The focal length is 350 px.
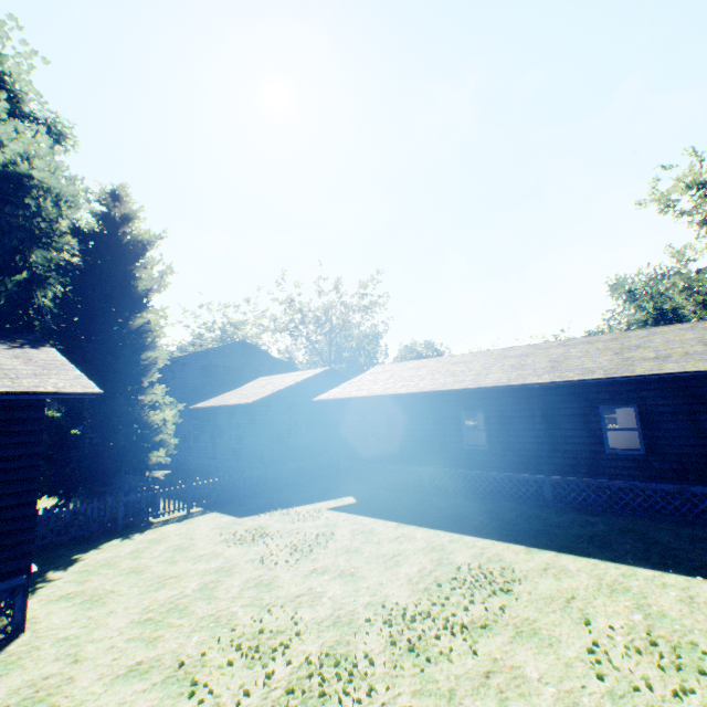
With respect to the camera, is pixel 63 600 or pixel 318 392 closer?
pixel 63 600

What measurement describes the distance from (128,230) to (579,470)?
2298 cm

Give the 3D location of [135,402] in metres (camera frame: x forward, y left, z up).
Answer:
(16.77, 10.35, -2.33)

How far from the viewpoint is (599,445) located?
40.1 ft

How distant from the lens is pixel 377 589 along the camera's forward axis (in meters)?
7.68

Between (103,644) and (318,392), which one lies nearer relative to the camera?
(103,644)

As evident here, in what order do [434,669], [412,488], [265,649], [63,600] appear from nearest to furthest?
1. [434,669]
2. [265,649]
3. [63,600]
4. [412,488]

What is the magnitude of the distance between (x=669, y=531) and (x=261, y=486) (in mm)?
15551

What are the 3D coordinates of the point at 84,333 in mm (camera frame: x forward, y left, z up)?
(15945, 12133, 922)

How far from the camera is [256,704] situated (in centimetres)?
480

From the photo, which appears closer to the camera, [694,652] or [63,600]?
[694,652]

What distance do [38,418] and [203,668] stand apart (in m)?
5.71

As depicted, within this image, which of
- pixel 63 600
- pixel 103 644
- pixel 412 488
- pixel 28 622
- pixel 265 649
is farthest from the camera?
pixel 412 488

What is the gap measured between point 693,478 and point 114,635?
15322 mm

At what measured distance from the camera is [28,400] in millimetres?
7129

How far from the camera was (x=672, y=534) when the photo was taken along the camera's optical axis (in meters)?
9.89

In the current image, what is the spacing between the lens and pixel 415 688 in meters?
4.93

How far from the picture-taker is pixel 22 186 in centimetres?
1673

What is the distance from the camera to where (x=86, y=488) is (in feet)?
47.4

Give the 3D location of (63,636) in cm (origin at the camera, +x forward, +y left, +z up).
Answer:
(653, 536, -524)

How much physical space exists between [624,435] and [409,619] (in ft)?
63.2

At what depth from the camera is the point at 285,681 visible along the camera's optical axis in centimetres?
519

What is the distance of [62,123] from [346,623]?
3537 centimetres
